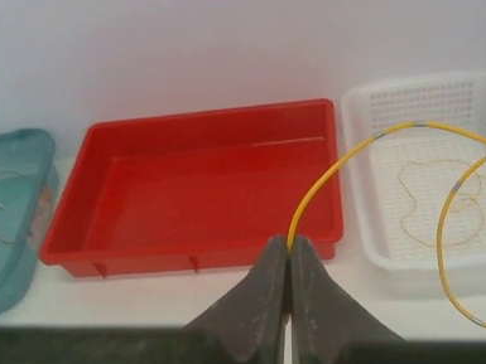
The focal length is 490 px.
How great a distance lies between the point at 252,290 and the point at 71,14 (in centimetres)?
76.1

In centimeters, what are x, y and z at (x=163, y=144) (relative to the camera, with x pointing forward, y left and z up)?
(91.5, 14.2, 7.0)

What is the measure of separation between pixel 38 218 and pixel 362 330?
0.806 metres

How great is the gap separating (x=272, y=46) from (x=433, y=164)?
324mm

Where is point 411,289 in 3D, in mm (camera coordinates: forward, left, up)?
(648, -230, -146)

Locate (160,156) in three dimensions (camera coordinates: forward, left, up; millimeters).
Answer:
(933, 152, 47)

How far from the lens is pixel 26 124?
0.935 metres

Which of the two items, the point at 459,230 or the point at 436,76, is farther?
the point at 436,76

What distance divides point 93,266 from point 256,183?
289 millimetres

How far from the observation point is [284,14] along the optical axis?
732 mm

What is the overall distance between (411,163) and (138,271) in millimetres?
468

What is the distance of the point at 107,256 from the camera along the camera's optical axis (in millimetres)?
703

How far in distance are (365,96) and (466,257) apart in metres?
0.342

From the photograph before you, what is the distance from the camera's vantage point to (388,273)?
0.670m

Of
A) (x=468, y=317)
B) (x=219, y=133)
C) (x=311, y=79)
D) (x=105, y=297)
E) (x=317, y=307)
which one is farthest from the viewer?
(x=219, y=133)

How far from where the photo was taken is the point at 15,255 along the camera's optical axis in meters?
0.746

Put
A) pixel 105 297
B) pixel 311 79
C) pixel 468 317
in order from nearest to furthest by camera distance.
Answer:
1. pixel 468 317
2. pixel 105 297
3. pixel 311 79

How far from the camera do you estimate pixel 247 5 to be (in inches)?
28.62

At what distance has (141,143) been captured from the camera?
0.917m

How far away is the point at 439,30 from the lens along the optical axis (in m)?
0.727

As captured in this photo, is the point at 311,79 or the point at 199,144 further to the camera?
the point at 199,144

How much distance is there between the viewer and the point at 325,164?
813 millimetres

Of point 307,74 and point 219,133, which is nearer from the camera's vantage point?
point 307,74
